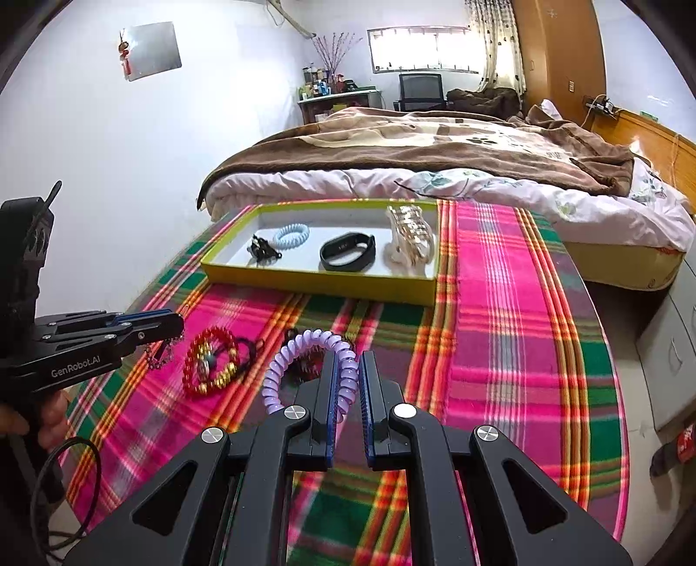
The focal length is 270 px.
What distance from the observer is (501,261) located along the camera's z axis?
0.269 meters

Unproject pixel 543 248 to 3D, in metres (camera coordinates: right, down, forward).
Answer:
(0.256, -0.057, 0.274)

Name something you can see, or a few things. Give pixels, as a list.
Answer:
- purple spiral hair tie [282,369]

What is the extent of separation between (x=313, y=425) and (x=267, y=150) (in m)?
1.004

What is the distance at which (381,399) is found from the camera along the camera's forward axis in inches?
3.40

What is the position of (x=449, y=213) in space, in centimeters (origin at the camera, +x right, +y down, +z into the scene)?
(15.2, -11.5, 36.1)

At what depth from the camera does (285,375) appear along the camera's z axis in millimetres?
208

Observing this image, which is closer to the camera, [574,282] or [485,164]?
[574,282]

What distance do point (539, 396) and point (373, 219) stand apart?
0.292m

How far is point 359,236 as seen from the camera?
312mm

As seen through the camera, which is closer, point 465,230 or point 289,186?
point 465,230

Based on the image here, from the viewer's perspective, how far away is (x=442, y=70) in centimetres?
183.3

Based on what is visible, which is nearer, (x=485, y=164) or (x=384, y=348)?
(x=384, y=348)

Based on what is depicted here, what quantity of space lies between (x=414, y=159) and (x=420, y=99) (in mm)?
2066

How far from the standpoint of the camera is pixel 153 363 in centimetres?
16.0

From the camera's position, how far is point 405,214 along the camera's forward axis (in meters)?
0.274

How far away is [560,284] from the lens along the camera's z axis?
22.6 cm

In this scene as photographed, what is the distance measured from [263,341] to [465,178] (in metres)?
0.603
